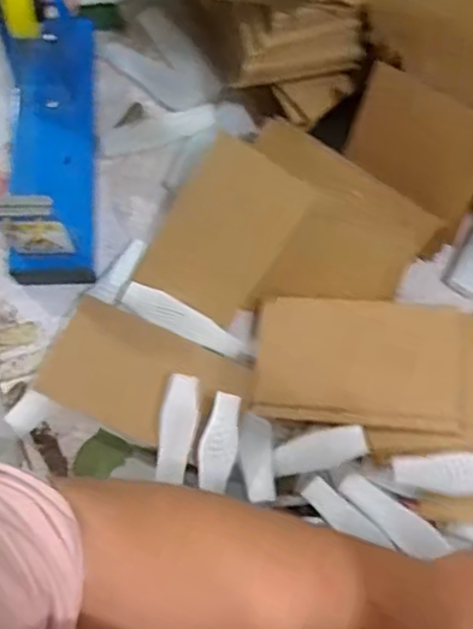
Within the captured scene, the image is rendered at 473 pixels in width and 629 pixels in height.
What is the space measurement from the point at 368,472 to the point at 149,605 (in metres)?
0.236

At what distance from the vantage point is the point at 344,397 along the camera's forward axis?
1.609 feet

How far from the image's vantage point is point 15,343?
0.539m

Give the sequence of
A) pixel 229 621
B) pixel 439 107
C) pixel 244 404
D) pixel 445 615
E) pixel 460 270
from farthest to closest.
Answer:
pixel 460 270 → pixel 244 404 → pixel 439 107 → pixel 445 615 → pixel 229 621

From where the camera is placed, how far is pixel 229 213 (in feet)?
1.670

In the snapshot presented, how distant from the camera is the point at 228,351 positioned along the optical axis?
0.514 metres

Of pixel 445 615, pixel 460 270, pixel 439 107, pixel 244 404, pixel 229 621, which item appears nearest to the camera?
pixel 229 621

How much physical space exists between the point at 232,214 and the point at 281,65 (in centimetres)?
10.3

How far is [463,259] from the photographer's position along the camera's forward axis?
557 millimetres

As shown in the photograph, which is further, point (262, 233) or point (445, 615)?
point (262, 233)

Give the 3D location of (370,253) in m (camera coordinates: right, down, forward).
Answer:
(0.097, -0.044, 0.523)

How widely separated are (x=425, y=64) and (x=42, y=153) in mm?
288

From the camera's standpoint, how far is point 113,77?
60.3cm

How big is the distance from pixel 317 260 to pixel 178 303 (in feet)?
0.347

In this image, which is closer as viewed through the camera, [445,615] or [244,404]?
[445,615]

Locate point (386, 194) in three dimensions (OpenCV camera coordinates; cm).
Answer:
(10.6, -8.4, 50.8)

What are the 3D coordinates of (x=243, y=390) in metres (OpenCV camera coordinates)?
(0.005, 0.054, 0.509)

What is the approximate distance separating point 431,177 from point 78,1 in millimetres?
323

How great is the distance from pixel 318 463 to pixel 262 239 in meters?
0.165

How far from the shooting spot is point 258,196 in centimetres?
50.4

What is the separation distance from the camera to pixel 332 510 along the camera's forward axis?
0.487 m

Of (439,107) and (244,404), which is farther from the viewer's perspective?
(244,404)

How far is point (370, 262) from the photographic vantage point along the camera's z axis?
0.525m
